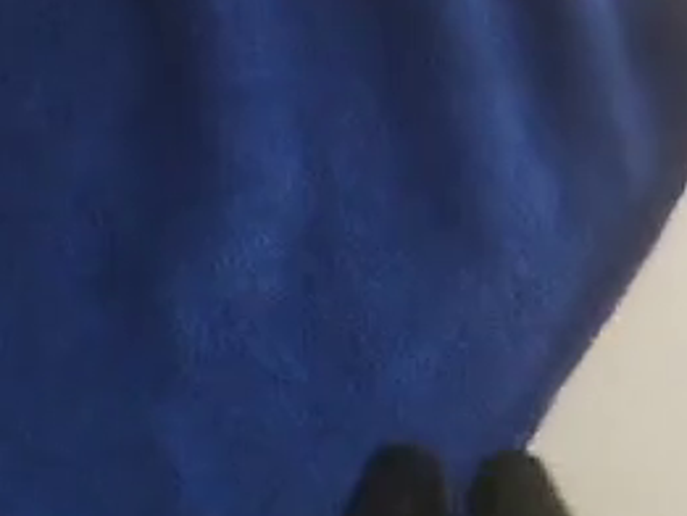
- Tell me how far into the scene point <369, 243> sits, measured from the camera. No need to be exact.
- About 24 cm
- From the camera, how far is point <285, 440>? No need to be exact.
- About 24 cm
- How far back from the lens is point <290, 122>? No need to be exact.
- About 24 cm
